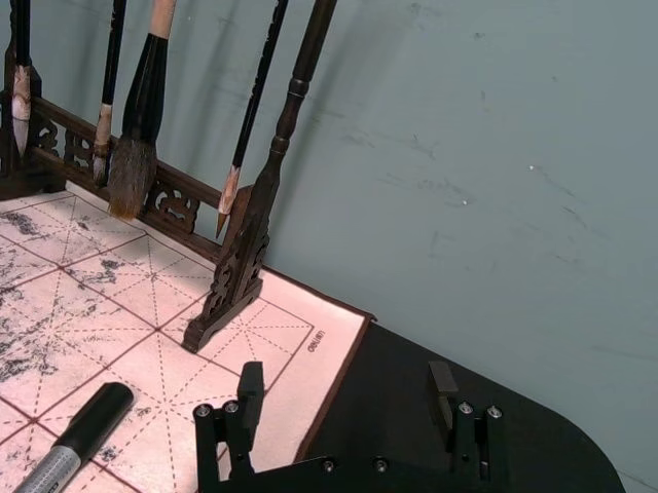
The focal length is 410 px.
> Please report the distance between the lens and the spot at pixel x=595, y=64. Round it.
12 inches
> From this vantage point, how far off is the spot at pixel x=234, y=172? Round it.
12 inches
> which one closer to camera, the spot at pixel x=211, y=306 or the spot at pixel x=194, y=136?
The spot at pixel x=211, y=306
> depth of the spot at pixel x=270, y=357
Round it.
13 inches
> If you measured straight from the spot at pixel x=194, y=136 to the spot at pixel x=211, y=306 with a ruler, what would you get? Round it.
8 inches
> Would you say the spot at pixel x=239, y=105 or the spot at pixel x=165, y=308 is farther from the camera?
The spot at pixel x=239, y=105
